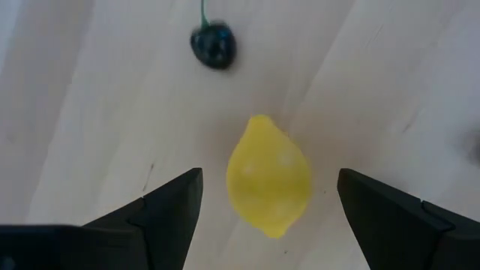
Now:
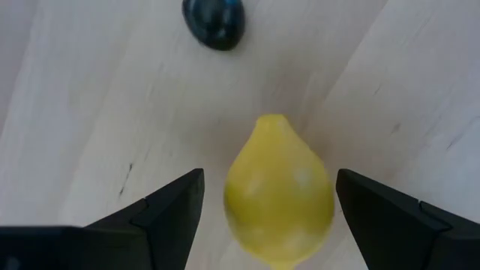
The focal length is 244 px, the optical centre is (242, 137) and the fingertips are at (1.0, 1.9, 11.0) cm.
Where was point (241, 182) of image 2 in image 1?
[237, 169]
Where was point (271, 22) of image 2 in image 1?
[257, 46]
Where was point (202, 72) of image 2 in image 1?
[206, 87]
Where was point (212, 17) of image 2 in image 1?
[212, 46]
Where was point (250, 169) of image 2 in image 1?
[243, 157]
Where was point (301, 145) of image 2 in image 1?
[283, 138]
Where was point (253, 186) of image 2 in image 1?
[246, 170]
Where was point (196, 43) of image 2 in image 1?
[201, 65]
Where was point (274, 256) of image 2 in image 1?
[266, 222]
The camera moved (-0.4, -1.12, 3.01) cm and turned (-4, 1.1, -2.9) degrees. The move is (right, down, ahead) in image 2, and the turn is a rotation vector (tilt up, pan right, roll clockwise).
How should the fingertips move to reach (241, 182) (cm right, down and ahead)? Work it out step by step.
Same point in image 1: (237, 169)
Lens distortion: small
With the camera's turn undone = (237, 169) rotated by (4, -1.1, 2.9) degrees = (231, 151)
Parallax in y = 151 - 182 = -31 px
Pixels from centre = 151 - 137 = 14 px
Depth = (focal length * move down - pixels from centre * move ahead) / parallax = (244 * (-1.12) - 14 * 3.01) / (-31) = (-273.28 - 42.14) / (-31) = -315.42 / (-31) = 10.2 cm
Right of the camera = (x - centre x) * depth / focal length = (241 - 242) * 10.2 / 244 = 0.0 cm
Down from the camera = (y - centre y) * depth / focal length = (182 - 137) * 10.2 / 244 = 1.9 cm
Offset = (right, down, depth) - fingertips = (0.0, 1.9, 10.2) - (1.0, 1.9, 11.0) = (-1.0, 0.0, -0.8) cm
Between the fingers? yes
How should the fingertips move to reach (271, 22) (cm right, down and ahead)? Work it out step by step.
Same point in image 1: (257, 46)
Lens distortion: small
With the camera's turn undone = (257, 46) rotated by (4, -1.1, 2.9) degrees = (258, 27)
Parallax in x = 258 - 271 = -13 px
Pixels from centre = 258 - 242 = 16 px
Depth = (focal length * move right - pixels from centre * move ahead) / parallax = (244 * (-0.4) - 16 * 3.01) / (-13) = (-97.6 - 48.16) / (-13) = -145.76 / (-13) = 11.2 cm
Right of the camera = (x - centre x) * depth / focal length = (271 - 242) * 11.2 / 244 = 1.3 cm
Down from the camera = (y - centre y) * depth / focal length = (22 - 137) * 11.2 / 244 = -5.3 cm
Offset = (right, down, depth) - fingertips = (1.3, -5.3, 11.2) - (1.0, 1.9, 11.0) = (0.3, -7.2, 0.2) cm
Between the fingers? no
